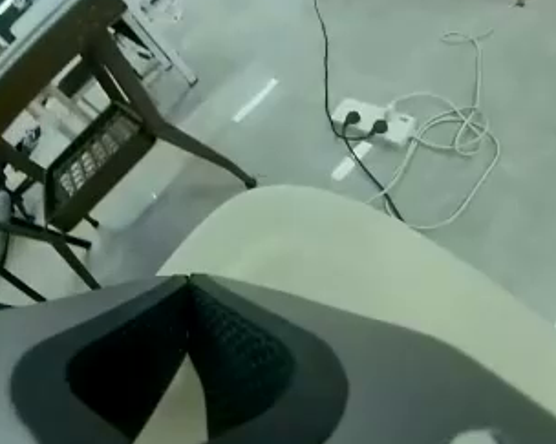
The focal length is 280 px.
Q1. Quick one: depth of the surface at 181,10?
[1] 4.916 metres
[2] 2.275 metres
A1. 2

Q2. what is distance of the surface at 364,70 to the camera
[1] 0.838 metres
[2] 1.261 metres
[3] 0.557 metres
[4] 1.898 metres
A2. 1

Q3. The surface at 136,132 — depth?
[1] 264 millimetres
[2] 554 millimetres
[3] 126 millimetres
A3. 2

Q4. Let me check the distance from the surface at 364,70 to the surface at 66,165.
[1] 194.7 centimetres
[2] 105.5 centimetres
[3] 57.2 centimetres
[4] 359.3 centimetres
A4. 2

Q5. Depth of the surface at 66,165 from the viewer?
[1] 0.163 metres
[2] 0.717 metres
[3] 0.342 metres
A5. 2

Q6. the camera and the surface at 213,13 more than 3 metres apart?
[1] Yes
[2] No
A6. 2

